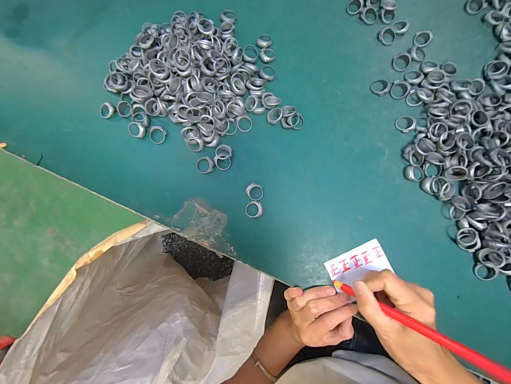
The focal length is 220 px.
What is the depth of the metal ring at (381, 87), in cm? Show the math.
Opposite edges: (369, 87), (390, 87)
Real size ≈ 2.9 cm
Size in pixels = 390 - 369 = 21 px
Depth = focal length × real size / size in pixels = 220 × 2.9 / 21 = 30.4 cm
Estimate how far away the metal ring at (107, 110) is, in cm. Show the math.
Opposite edges: (106, 101), (106, 119)
Real size ≈ 2.6 cm
Size in pixels = 119 - 101 = 18 px
Depth = focal length × real size / size in pixels = 220 × 2.6 / 18 = 31.8 cm
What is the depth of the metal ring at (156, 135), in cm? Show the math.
Opposite edges: (157, 125), (157, 144)
Real size ≈ 2.7 cm
Size in pixels = 144 - 125 = 19 px
Depth = focal length × real size / size in pixels = 220 × 2.7 / 19 = 31.3 cm
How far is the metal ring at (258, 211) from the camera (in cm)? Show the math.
Opposite edges: (245, 209), (263, 209)
Real size ≈ 2.3 cm
Size in pixels = 263 - 245 = 18 px
Depth = focal length × real size / size in pixels = 220 × 2.3 / 18 = 28.1 cm
